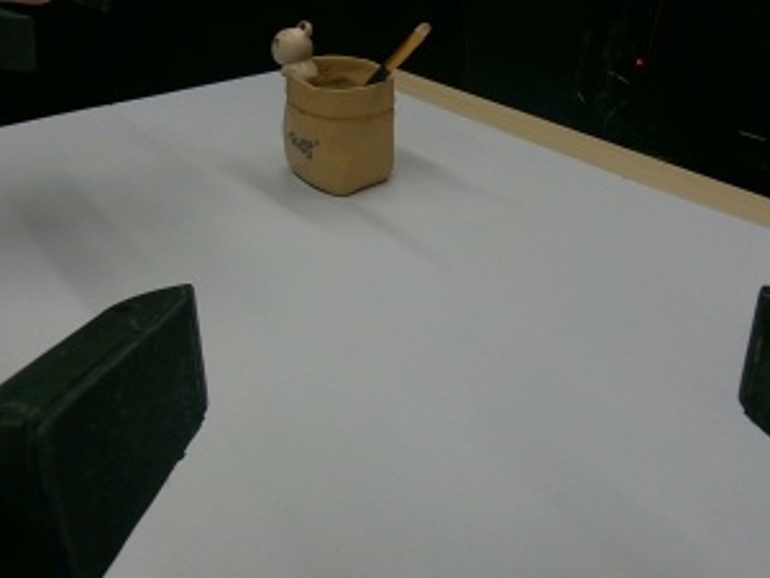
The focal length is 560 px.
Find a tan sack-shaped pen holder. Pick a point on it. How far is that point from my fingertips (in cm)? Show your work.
Where the fingertips would meet: pixel (467, 302), depth: about 11.2 cm
Tan sack-shaped pen holder: pixel (338, 111), depth: about 35.5 cm
Forward = object depth - fingertip depth = 35.5 - 11.2 = 24.3 cm
Right of the fingertips: about -6.3 cm
Down from the fingertips: about -10.8 cm
Distance = sqrt(forward^2 + right^2 + down^2) = sqrt(24.3^2 + (-6.3)^2 + (-10.8)^2) = 27.3 cm
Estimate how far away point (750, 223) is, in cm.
37.5
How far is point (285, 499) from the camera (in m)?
0.203
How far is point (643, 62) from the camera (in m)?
1.847
